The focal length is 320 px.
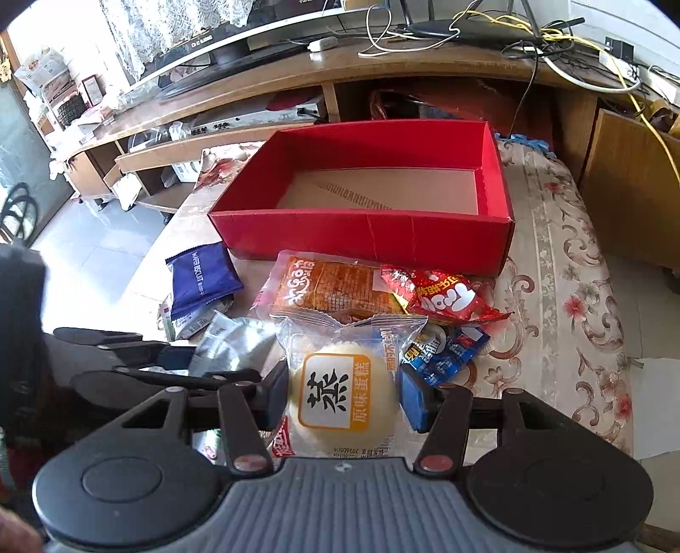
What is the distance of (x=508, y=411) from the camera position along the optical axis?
7.4cm

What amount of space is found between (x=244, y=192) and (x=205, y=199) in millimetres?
150

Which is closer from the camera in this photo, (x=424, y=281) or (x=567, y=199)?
(x=424, y=281)

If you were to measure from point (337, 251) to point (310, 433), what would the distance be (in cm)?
19.7

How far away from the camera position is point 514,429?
0.210 ft

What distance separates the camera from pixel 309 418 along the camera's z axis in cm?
12.4

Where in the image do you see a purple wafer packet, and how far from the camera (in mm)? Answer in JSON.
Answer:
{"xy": [199, 276], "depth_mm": 303}

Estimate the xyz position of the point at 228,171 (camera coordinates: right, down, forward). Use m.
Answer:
(-0.198, -0.216, 0.494)

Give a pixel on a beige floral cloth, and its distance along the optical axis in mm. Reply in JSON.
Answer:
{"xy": [561, 297], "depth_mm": 238}

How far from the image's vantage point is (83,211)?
147.9cm

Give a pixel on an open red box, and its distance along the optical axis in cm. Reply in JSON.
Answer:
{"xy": [366, 229], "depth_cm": 26.2}

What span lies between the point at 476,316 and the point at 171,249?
388 mm

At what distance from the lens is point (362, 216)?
249 mm

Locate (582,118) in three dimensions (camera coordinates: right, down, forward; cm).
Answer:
(39.5, -29.3, 34.8)

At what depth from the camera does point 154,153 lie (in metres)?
0.615

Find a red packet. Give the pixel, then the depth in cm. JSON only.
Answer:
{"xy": [438, 297], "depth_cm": 22.1}

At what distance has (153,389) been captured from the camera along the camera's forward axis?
131mm

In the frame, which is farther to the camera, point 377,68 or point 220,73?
point 220,73

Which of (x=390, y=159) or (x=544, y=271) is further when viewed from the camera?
(x=390, y=159)

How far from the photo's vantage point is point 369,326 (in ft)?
0.480

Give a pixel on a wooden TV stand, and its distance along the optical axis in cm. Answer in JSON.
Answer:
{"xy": [298, 72], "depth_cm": 38.6}

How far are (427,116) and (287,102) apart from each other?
0.247 m

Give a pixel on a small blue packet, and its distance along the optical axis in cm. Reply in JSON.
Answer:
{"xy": [441, 353], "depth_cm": 22.4}
